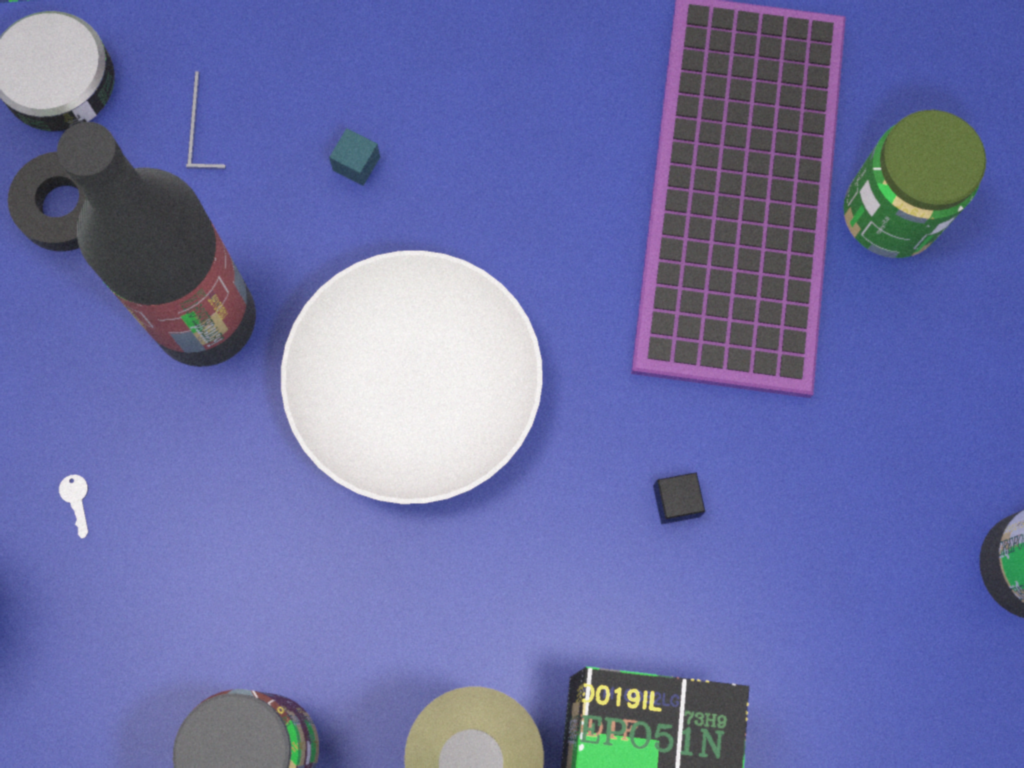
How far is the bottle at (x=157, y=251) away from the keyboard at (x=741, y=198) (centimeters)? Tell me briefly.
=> About 43.8 centimetres.
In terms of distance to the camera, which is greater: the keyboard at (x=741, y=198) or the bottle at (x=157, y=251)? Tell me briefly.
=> The keyboard is farther.
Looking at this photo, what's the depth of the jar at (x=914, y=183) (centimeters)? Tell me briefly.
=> Its depth is about 92.4 centimetres.
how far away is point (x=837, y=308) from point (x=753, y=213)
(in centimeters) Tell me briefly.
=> It comes to 9.3 centimetres.
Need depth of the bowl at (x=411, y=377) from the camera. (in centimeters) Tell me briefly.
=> 99.4 centimetres or so.
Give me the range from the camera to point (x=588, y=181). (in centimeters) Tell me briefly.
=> Its depth is about 103.7 centimetres.
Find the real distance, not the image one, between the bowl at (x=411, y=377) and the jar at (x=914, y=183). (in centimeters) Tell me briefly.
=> I get 37.1 centimetres.
